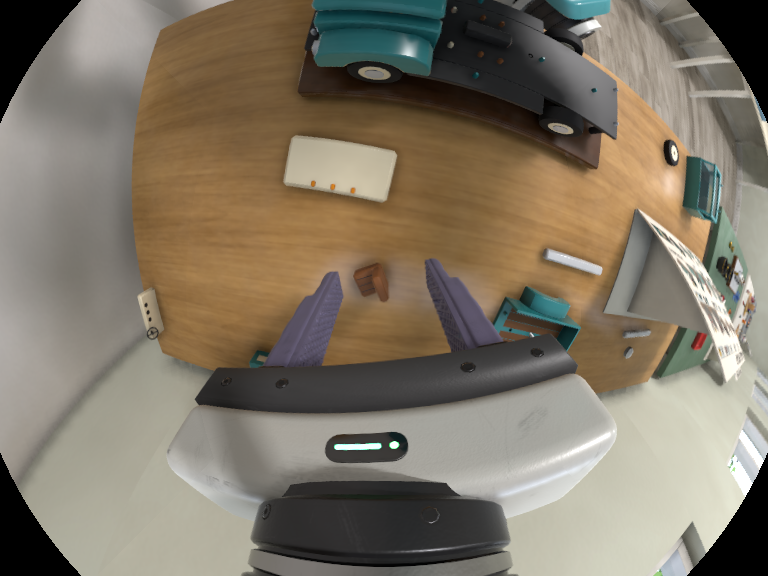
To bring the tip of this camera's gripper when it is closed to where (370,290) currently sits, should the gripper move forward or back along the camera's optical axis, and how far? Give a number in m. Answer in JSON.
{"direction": "forward", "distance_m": 0.082}

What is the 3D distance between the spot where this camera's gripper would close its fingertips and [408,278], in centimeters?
9.9

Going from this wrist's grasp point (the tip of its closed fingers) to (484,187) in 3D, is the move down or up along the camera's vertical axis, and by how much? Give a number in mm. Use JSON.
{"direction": "up", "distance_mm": 107}

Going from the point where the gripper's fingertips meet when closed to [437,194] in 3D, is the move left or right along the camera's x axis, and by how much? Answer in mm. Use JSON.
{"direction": "right", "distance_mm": 60}

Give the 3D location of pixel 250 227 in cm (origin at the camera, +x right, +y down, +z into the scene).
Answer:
(-16.4, -7.4, 27.4)

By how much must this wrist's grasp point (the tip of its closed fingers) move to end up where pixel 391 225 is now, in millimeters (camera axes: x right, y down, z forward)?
(9, -62, 68)

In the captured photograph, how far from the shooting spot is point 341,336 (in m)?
0.335

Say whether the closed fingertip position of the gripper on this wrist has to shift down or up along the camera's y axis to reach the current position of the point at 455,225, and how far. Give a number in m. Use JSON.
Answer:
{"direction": "up", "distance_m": 0.064}

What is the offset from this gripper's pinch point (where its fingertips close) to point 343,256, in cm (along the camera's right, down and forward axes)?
(-4.7, -2.9, 8.3)

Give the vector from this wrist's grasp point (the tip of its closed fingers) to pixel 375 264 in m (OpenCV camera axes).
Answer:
(-0.009, -0.019, 0.078)

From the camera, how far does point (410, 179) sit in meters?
0.256

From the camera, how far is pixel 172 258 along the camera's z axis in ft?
0.940

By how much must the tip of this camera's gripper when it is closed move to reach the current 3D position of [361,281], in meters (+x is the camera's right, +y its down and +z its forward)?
(-0.025, 0.001, 0.078)

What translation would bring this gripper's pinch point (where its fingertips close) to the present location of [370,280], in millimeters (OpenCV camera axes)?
(-15, -1, 78)

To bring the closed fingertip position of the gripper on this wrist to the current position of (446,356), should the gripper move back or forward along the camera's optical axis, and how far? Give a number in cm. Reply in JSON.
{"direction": "back", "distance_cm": 13.2}

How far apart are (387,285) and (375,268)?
2.5 centimetres

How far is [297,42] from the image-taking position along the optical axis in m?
0.182

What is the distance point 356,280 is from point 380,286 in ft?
0.142

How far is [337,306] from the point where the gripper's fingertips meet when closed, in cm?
4.6

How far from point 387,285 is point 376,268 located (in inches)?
0.97
